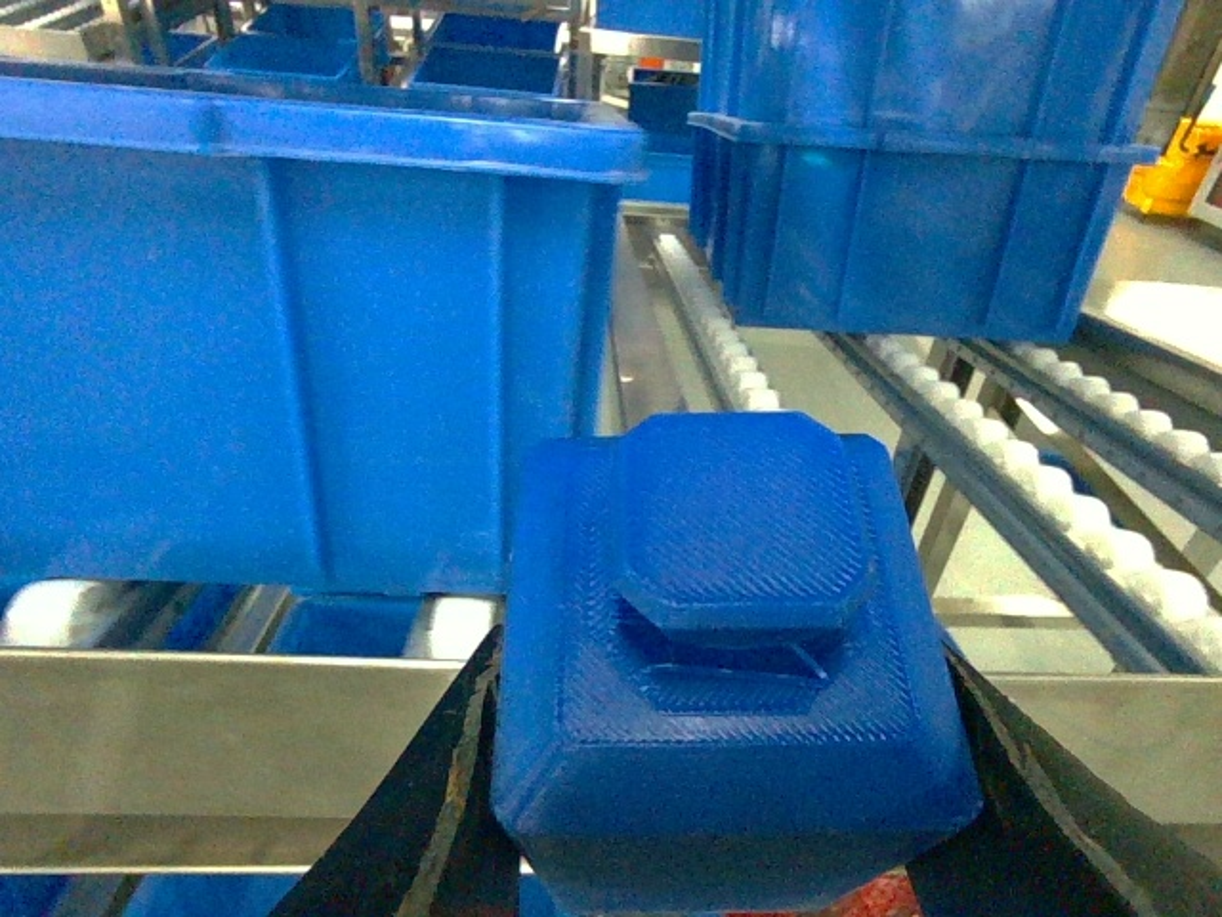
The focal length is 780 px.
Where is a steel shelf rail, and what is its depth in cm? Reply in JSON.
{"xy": [1142, 459], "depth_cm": 54.6}
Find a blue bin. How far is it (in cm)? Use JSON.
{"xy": [298, 386], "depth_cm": 24.7}
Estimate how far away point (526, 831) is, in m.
0.07
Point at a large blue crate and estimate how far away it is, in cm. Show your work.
Location: (842, 230)
Endpoints: (709, 218), (1099, 247)
Size in the image = √((1099 − 709)² + (247 − 218)²) = 391 px
True size ≈ 33.7 cm
Depth = focal length × true size / size in the image = 780 × 33.7 / 391 = 67.2 cm
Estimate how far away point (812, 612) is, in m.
0.06
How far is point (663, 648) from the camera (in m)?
0.07
